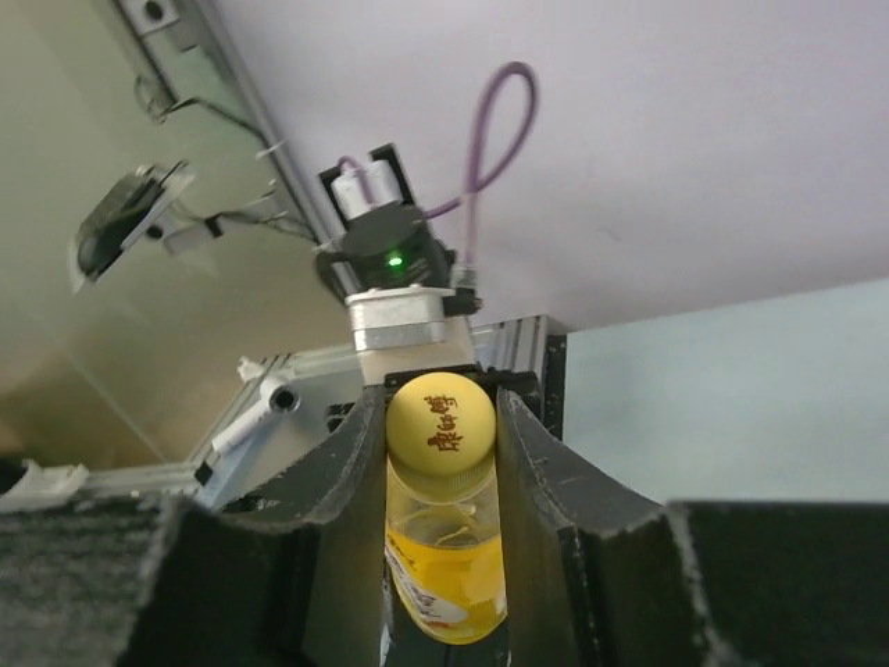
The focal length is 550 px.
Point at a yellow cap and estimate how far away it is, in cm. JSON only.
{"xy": [439, 416], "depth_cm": 12.8}
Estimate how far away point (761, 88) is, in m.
0.623
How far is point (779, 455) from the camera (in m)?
0.522
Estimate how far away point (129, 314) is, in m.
1.230
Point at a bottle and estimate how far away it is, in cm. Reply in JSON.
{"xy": [436, 575], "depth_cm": 19.7}
